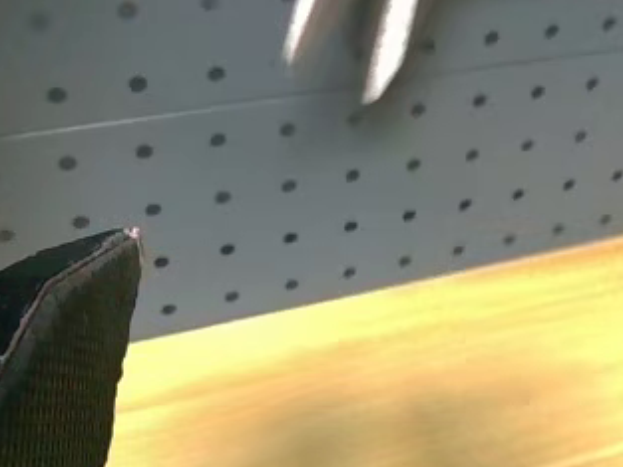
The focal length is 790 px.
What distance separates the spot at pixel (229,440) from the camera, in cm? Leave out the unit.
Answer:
28.1
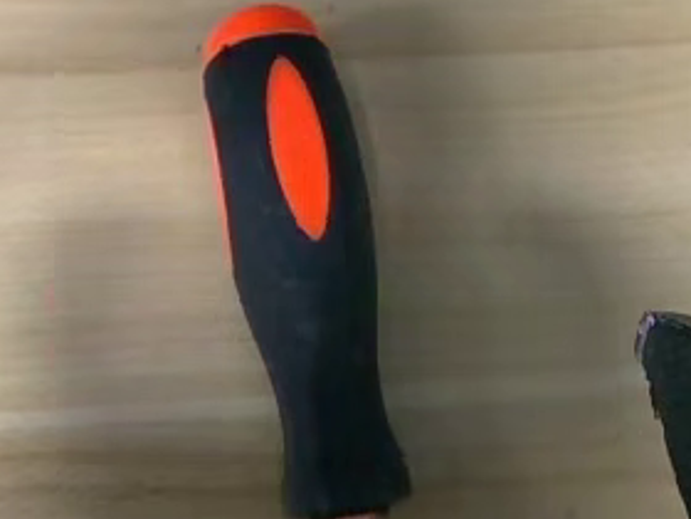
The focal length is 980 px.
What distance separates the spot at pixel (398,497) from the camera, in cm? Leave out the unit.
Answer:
14.5
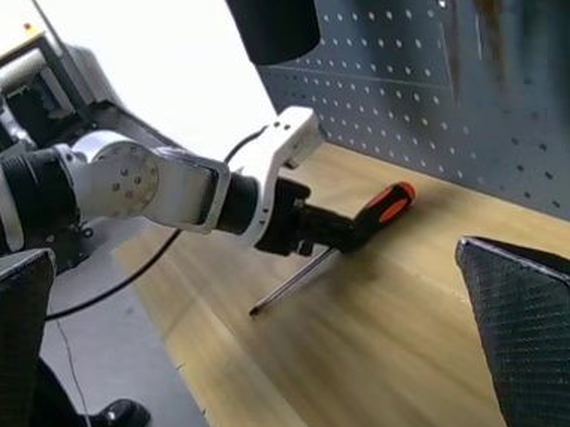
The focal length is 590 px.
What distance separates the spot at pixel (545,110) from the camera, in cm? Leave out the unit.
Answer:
40.4
